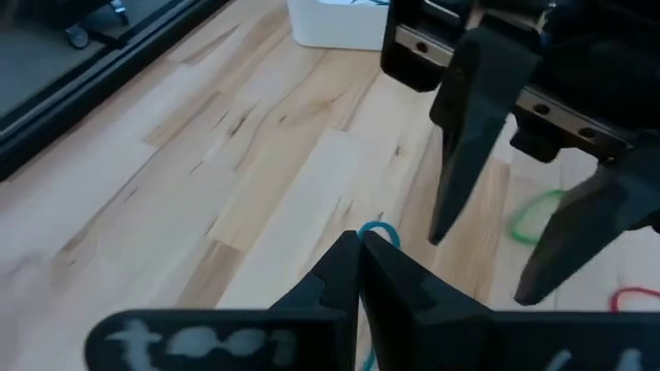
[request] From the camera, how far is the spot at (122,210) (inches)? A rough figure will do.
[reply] 11 in
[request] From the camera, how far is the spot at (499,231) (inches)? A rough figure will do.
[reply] 11 in
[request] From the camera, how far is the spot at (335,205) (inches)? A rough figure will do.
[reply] 11 in
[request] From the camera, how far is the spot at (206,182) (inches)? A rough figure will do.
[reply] 11 in
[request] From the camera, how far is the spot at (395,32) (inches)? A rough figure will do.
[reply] 6 in
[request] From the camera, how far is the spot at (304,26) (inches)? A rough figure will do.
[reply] 15 in
